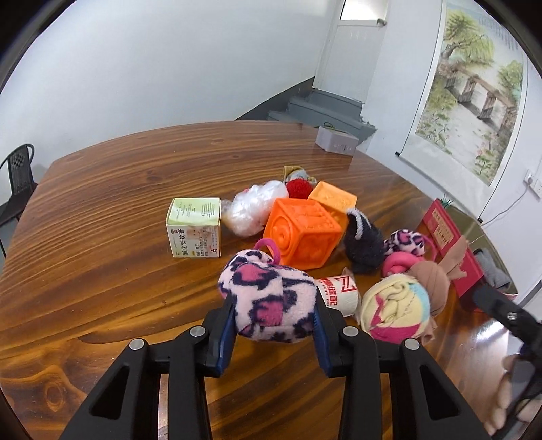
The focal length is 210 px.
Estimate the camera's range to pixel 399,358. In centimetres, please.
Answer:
6.0 centimetres
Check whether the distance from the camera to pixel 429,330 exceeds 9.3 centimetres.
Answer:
Yes
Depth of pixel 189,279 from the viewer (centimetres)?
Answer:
18.4 centimetres
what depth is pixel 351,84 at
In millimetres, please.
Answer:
1427 millimetres
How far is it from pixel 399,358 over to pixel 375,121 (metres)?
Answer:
1.780 metres
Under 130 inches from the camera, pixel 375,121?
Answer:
Yes
